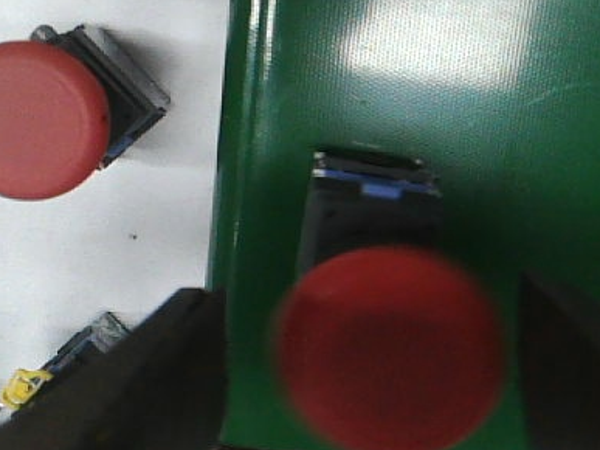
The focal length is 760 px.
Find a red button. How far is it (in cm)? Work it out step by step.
Pixel: (388, 340)
Edge pixels: (276, 353), (503, 353)
Apparent size = 503 - 276 = 227 px
True size ~ 4.3 cm
Distance = focal length * true size / apparent size = 760 * 4.3 / 227 = 14.4 cm
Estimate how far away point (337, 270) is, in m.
0.142
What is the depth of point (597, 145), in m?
0.198
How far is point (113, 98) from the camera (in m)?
0.216
